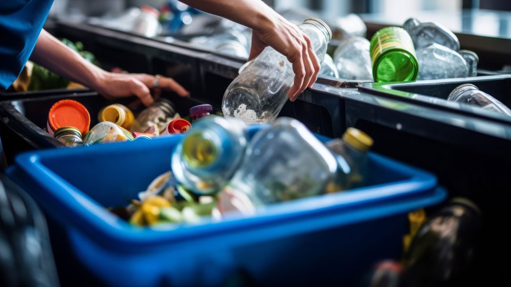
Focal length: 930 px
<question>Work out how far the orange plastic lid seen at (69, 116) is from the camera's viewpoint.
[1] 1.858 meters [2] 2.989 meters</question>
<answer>1</answer>
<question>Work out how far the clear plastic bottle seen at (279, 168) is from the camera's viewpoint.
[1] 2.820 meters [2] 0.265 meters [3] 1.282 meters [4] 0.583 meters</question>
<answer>3</answer>
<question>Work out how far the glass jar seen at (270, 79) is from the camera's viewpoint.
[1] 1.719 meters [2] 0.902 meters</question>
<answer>1</answer>
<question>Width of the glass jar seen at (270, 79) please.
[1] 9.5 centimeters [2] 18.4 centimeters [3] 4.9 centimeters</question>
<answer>1</answer>
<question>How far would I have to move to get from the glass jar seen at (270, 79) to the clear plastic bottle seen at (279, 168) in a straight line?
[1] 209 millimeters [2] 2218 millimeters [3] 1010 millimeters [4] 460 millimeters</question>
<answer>4</answer>
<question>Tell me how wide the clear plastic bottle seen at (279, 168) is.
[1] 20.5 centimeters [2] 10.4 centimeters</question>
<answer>2</answer>
